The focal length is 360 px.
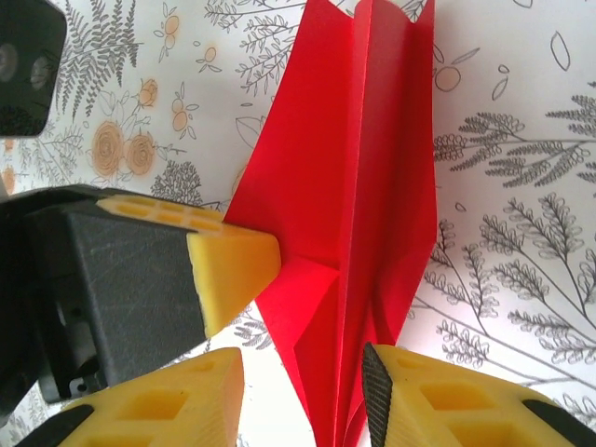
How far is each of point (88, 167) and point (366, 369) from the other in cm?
26.9

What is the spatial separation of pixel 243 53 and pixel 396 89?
0.106 meters

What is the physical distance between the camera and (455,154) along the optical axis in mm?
135

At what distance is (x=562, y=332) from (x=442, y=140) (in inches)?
3.04

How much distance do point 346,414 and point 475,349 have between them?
0.172 ft

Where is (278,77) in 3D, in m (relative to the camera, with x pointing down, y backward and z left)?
(-0.072, -0.179, 0.011)

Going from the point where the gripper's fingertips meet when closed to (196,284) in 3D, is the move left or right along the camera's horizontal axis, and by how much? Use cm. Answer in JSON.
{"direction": "left", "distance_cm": 3.3}

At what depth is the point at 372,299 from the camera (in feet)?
0.410

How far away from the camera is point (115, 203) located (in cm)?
12.2

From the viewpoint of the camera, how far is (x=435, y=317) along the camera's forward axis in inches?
5.48

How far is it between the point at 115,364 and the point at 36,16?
10.9 cm

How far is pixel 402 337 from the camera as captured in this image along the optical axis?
14.6 cm

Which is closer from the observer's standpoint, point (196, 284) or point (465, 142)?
point (196, 284)

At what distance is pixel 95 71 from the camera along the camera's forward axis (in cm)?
26.9

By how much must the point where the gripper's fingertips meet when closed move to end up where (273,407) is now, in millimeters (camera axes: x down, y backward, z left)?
(57, -88, 15)

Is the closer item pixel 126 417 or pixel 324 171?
pixel 126 417

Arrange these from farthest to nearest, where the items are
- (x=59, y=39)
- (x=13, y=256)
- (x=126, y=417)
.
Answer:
(x=59, y=39) → (x=13, y=256) → (x=126, y=417)

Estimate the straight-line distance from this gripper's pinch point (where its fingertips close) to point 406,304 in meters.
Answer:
0.048

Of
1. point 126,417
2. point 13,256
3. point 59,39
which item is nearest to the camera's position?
point 126,417

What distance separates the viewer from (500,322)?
0.418 feet

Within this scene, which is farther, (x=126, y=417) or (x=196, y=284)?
(x=196, y=284)

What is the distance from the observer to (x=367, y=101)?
0.342 feet

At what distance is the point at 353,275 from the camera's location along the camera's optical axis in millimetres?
115

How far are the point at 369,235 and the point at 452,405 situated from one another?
56 millimetres

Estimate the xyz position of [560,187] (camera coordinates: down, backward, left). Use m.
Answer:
(-0.012, -0.118, -0.085)

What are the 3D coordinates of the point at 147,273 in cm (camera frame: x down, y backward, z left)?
(1.5, -10.7, 4.5)

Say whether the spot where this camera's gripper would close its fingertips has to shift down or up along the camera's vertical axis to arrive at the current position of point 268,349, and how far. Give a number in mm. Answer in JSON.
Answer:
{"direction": "down", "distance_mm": 28}
